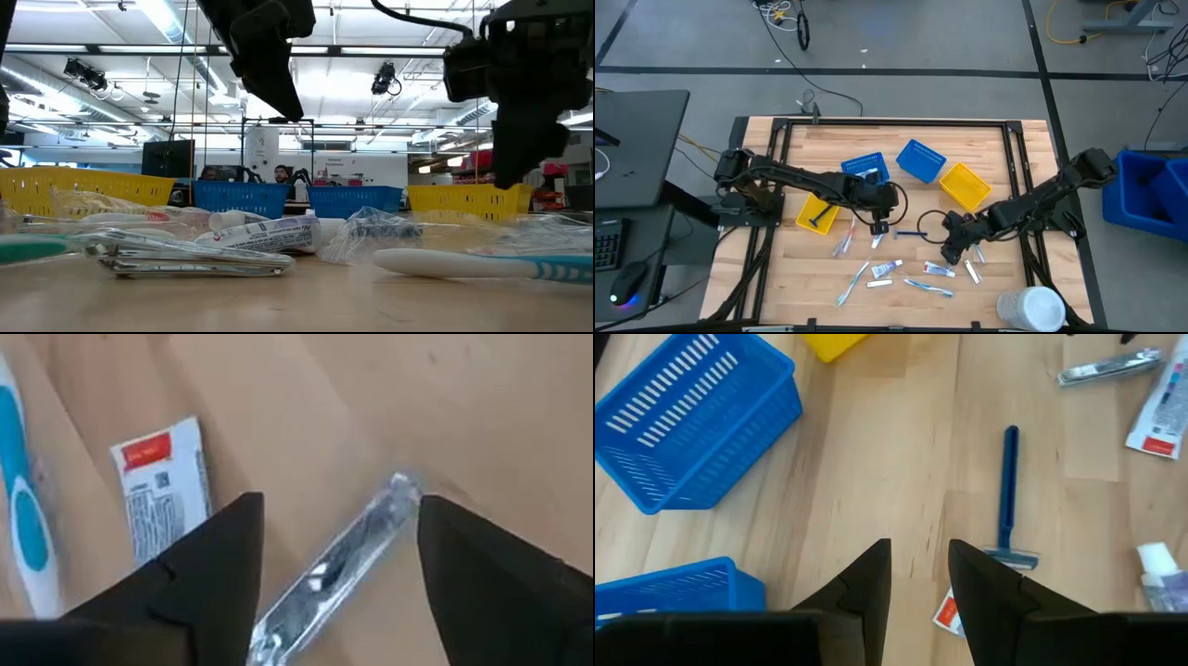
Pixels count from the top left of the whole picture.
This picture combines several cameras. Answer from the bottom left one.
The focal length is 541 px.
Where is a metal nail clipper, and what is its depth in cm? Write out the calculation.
Pixel: (329, 566)
Opposite edges: (314, 561), (349, 593)
Size in the image = sqrt((349 - 314)**2 + (593 - 561)**2) = 47 px
Real size ~ 1.4 cm
Depth = focal length * real size / size in the image = 541 * 1.4 / 47 = 16.1 cm
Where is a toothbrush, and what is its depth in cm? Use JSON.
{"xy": [16, 479], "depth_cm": 20.2}
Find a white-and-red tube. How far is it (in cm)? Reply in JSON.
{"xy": [158, 494], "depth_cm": 18.0}
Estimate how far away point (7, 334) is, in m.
0.22
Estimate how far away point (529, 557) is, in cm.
7.6
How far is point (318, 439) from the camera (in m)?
0.17
